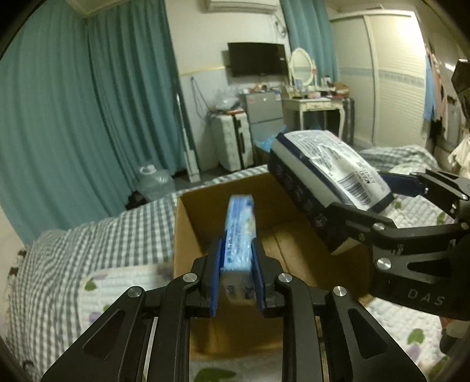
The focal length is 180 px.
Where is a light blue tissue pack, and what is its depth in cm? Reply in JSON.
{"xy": [240, 232], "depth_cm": 10.2}
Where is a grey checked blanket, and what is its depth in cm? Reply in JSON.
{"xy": [88, 243], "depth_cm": 29.7}
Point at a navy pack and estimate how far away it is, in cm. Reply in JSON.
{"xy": [329, 176], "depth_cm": 11.0}
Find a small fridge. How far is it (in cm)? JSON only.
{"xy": [264, 114], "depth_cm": 153.2}
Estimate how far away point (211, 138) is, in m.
1.85
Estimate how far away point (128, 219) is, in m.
0.34
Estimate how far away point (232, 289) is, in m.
0.09
